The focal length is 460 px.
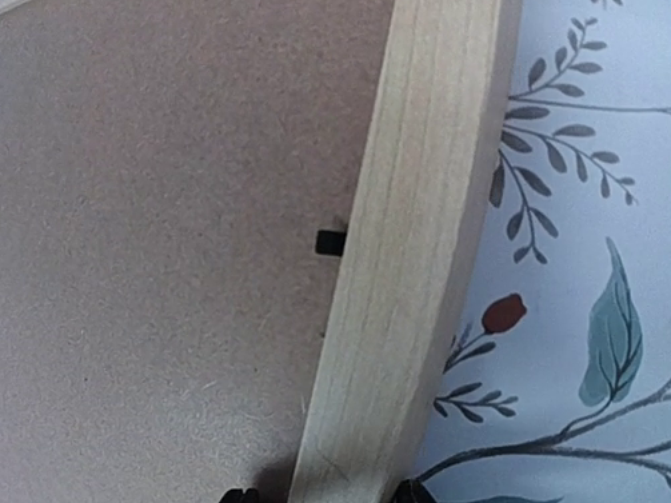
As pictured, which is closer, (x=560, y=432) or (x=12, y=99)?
(x=560, y=432)

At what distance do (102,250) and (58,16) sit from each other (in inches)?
3.73

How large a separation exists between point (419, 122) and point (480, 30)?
2.0 centimetres

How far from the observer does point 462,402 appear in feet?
0.30

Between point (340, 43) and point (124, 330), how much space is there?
9.0cm

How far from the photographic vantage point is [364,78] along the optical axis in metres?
0.09

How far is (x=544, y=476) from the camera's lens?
0.273 ft

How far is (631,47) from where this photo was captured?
0.07 meters

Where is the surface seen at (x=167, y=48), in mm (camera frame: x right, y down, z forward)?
(-43, -53, 105)

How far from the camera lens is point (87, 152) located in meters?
0.12

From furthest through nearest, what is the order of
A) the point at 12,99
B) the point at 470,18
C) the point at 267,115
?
1. the point at 12,99
2. the point at 267,115
3. the point at 470,18

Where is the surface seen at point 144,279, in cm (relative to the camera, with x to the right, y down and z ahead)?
(-4.8, 0.7, 10.8)

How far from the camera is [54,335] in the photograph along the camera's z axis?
0.13 metres

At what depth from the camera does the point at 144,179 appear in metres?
0.11

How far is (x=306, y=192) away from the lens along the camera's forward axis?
91 millimetres

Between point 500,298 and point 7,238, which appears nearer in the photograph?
point 500,298

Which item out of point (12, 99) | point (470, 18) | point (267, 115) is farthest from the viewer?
point (12, 99)

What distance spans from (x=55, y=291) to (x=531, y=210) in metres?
0.14

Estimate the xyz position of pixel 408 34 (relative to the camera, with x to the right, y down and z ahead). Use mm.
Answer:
(13, -38, 72)

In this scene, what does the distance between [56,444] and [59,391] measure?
2.4cm

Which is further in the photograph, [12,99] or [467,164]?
[12,99]

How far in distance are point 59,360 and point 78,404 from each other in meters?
0.02

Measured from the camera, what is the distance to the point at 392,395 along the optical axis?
0.243ft
